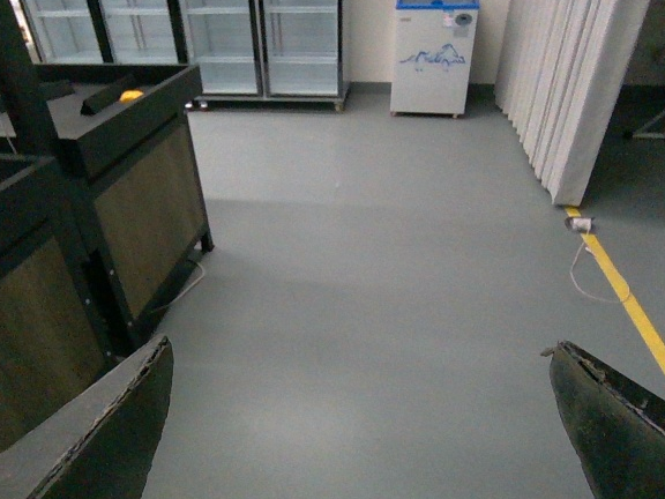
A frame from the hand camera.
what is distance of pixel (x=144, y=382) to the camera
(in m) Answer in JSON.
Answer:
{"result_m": 0.083}
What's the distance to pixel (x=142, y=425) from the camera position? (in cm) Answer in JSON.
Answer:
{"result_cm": 8.4}
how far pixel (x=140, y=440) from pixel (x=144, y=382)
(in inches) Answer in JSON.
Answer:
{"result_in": 0.4}
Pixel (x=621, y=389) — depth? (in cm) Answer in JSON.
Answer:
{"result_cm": 8.1}
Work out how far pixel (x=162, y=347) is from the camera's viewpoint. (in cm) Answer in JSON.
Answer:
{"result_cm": 9.2}
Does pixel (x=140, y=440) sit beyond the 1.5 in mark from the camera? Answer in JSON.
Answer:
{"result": true}
